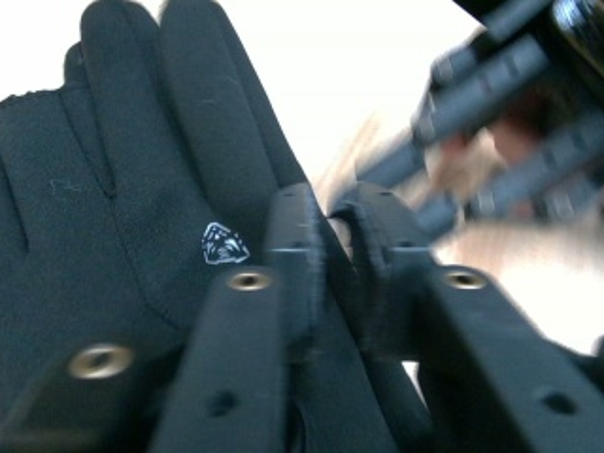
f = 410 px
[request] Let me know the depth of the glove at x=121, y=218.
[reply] Around 0.158 m.
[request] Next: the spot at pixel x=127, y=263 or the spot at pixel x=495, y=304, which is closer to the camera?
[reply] The spot at pixel x=495, y=304.
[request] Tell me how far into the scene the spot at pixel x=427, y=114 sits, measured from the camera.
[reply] Around 0.158 m.
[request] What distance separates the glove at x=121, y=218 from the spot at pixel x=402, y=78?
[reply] Around 0.194 m.
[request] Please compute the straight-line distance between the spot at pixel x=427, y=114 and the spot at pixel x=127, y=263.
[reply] Around 0.127 m.
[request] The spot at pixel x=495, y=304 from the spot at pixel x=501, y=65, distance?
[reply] Around 0.122 m.
